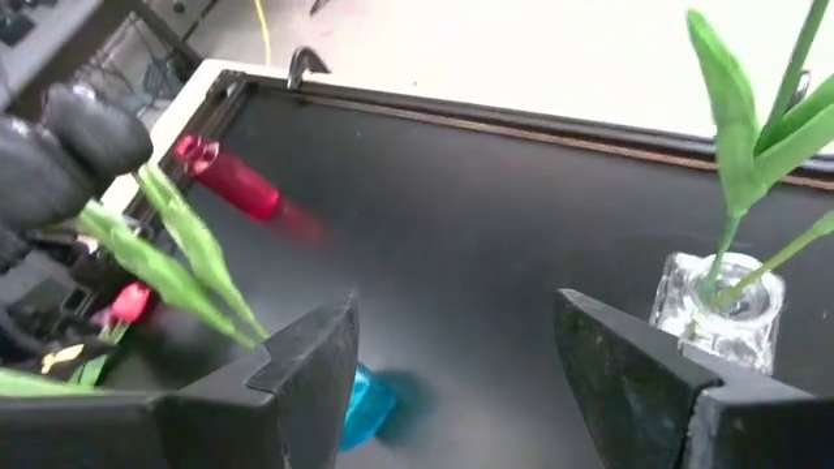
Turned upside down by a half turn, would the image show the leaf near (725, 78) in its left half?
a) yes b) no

a

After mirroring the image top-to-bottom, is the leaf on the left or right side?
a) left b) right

b

